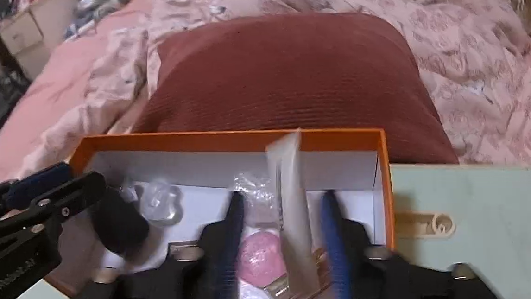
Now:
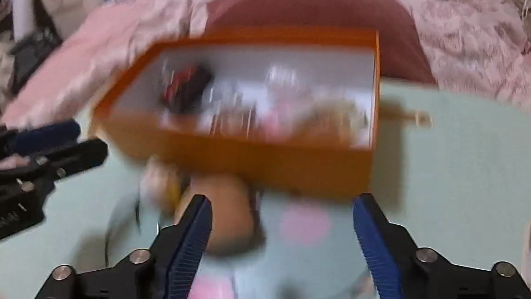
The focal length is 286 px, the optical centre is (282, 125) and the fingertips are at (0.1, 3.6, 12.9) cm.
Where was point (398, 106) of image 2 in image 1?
[408, 202]
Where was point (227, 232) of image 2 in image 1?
out of view
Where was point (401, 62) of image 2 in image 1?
[408, 134]
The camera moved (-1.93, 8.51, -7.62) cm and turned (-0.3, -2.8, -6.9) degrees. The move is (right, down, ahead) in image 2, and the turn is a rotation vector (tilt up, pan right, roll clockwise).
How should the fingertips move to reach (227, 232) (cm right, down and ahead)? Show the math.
Match in image 1: out of view, so can't triangulate
Depth by eye ~ 16.7 cm
Right of the camera ~ -3.4 cm
Down from the camera ~ 6.6 cm
Offset = (right, down, depth) - fingertips = (-3.4, 6.6, 16.7) - (0.1, 3.6, 12.9) = (-3.5, 3.0, 3.8) cm
If I closed now, would that point be between the fingertips? no
